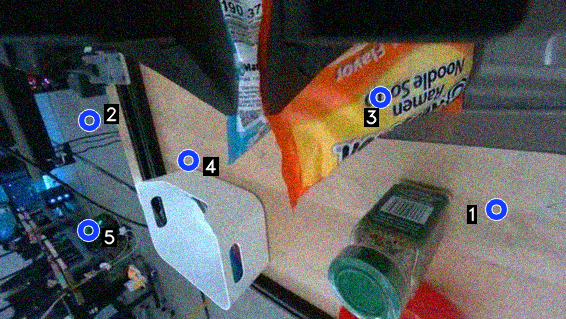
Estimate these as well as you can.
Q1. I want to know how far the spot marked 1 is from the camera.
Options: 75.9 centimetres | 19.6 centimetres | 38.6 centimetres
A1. 19.6 centimetres

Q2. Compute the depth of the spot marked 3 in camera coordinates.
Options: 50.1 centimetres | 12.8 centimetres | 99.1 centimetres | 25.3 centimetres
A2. 12.8 centimetres

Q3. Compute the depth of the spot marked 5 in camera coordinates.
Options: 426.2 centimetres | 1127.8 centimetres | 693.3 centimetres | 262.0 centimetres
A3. 426.2 centimetres

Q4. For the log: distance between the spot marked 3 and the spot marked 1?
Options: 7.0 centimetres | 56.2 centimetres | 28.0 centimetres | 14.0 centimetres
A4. 14.0 centimetres

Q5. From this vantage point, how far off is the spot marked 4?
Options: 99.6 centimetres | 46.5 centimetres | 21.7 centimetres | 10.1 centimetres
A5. 46.5 centimetres

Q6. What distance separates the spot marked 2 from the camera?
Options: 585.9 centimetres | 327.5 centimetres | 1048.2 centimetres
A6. 327.5 centimetres

